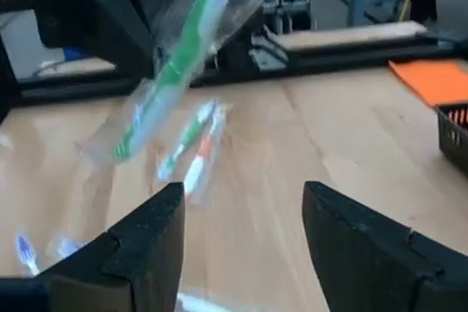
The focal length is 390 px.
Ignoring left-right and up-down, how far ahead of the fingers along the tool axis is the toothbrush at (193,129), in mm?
378 millimetres.
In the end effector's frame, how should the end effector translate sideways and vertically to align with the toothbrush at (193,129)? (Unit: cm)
It's 2.6 centimetres to the left and 12.3 centimetres down in the gripper's frame.
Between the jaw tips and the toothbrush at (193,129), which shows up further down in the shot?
The jaw tips are further down in the shot.
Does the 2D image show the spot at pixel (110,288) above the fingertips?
No.
